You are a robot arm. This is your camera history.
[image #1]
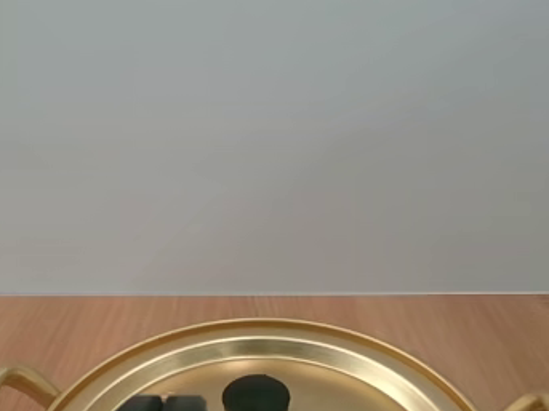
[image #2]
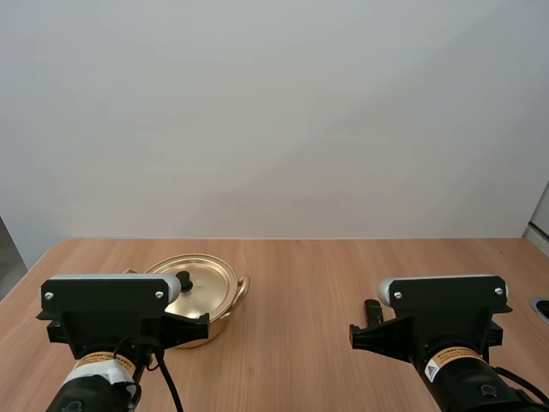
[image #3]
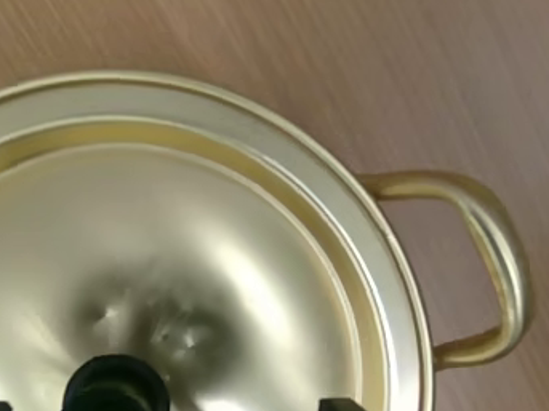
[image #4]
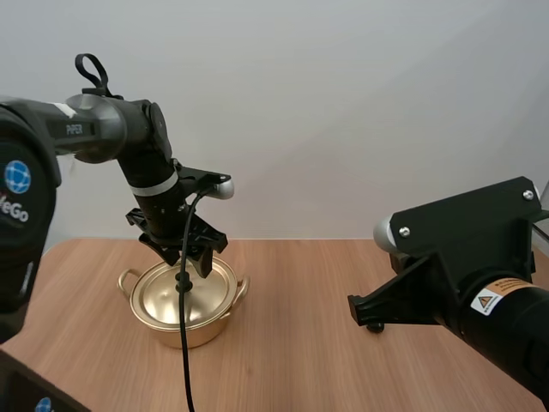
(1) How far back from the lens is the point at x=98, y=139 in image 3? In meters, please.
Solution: That's 0.162 metres.
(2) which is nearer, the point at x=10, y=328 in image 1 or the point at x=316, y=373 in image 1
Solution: The nearer one is the point at x=316, y=373 in image 1.
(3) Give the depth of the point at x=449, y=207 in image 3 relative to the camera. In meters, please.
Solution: Approximately 0.242 metres.
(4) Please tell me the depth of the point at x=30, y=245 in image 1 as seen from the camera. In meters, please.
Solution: Roughly 0.423 metres from the viewpoint.
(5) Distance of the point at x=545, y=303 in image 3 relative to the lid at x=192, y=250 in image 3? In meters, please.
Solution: Best guess: 0.154 metres.
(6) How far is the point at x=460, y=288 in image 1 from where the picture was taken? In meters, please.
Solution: 0.444 metres from the camera.
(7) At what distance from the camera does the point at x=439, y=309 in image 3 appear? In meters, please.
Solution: I'd estimate 0.242 metres.
